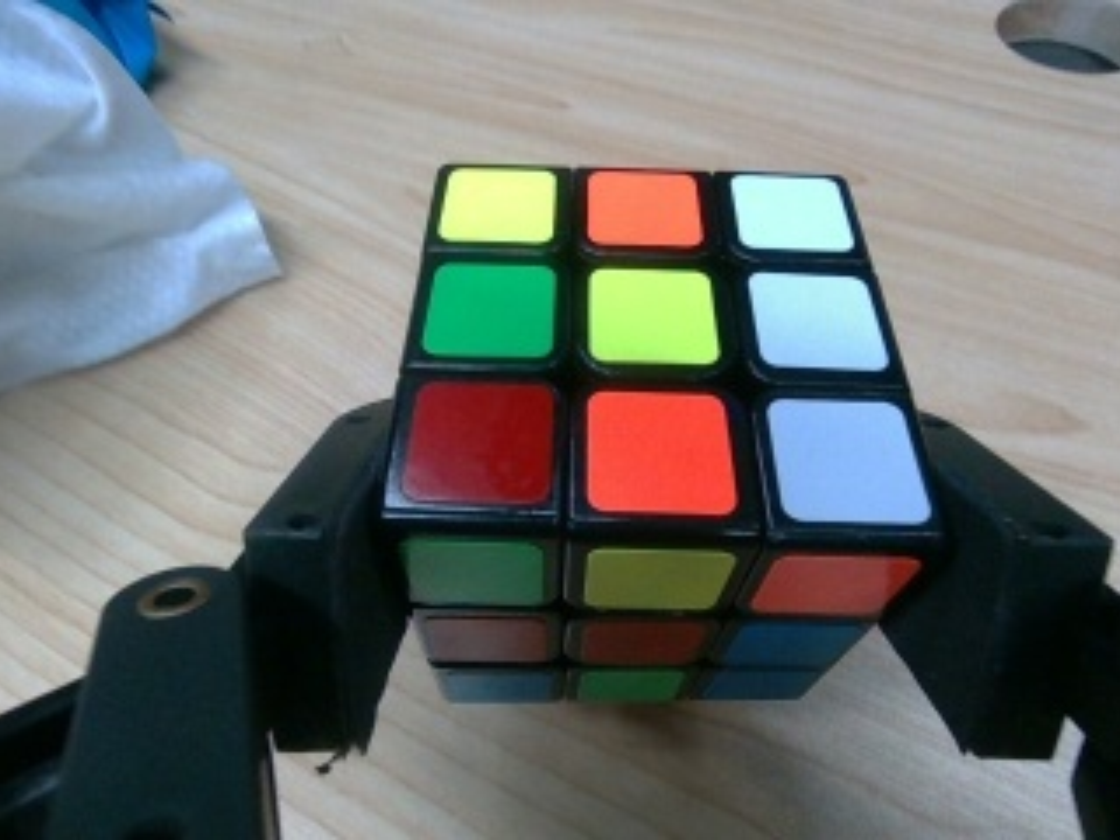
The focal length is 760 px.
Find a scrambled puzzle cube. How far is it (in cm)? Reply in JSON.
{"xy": [659, 505], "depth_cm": 6.4}
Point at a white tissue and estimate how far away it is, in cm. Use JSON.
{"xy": [33, 236], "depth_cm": 18.8}
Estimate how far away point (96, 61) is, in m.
0.18
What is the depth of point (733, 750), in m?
0.14
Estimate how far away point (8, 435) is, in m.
0.19
